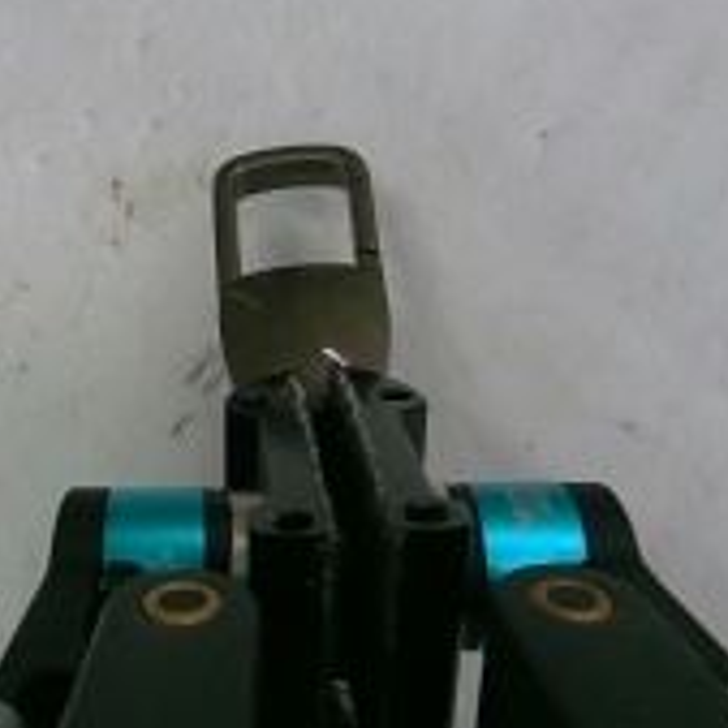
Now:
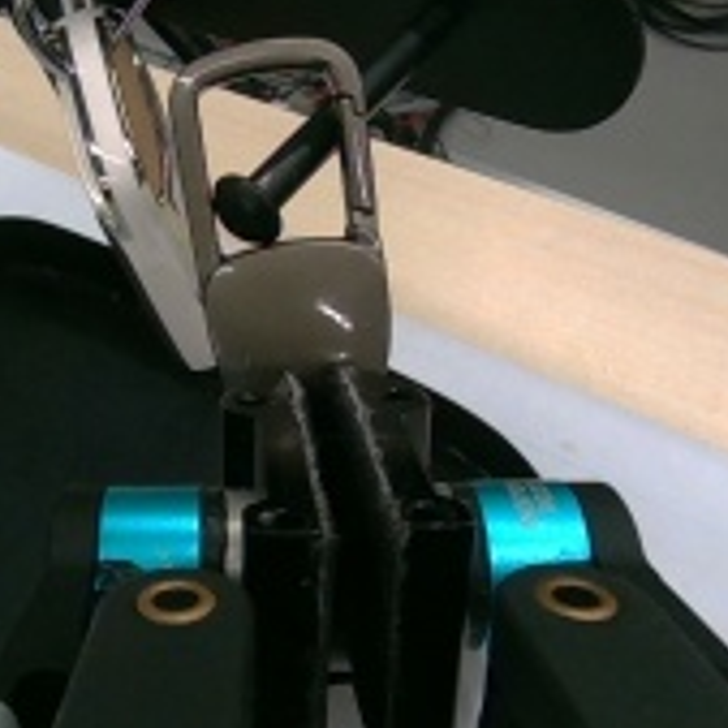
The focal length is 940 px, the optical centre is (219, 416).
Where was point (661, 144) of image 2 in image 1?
out of view
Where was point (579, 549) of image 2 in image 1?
on the gripper
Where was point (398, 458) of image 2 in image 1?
on the gripper
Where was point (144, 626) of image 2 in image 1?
on the gripper
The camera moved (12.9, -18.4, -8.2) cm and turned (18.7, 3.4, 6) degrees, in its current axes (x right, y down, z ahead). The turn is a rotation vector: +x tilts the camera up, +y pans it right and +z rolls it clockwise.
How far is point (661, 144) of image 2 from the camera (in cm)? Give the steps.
Match in image 1: out of view, so can't triangulate
Depth ~ 115.5 cm
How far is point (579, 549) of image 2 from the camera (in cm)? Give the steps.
Match in image 1: it moves with the camera, so can't triangulate
Depth ~ 8.1 cm
